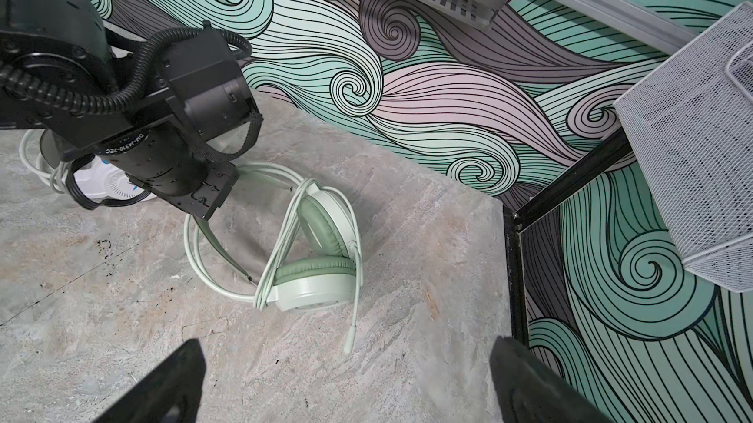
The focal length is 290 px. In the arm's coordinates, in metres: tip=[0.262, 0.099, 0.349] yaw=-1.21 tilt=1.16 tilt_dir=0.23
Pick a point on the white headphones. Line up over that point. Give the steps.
White headphones: at (314, 283)
Going straight down, the gripper lands at: (267, 416)
Error right in the image ≈ 0.022 m
Error up in the image ≈ 0.094 m
Image right, in the arm's axes = (cos(yaw), sin(yaw)) = (cos(-1.21), sin(-1.21)) = (0.353, -0.936)
Image up, in the arm's axes = (-sin(yaw), cos(yaw)) = (0.936, 0.353)
Move = error right * image right + error up * image up = 0.022 * (0.353, -0.936) + 0.094 * (0.936, 0.353) = (0.096, 0.013) m
Goal = tip + move = (0.262, 0.099) + (0.096, 0.013) = (0.358, 0.112) m
Length of the move = sqrt(0.096^2 + 0.013^2) = 0.097 m
Already lined up (within 0.02 m)? 0.097 >= 0.02, so no
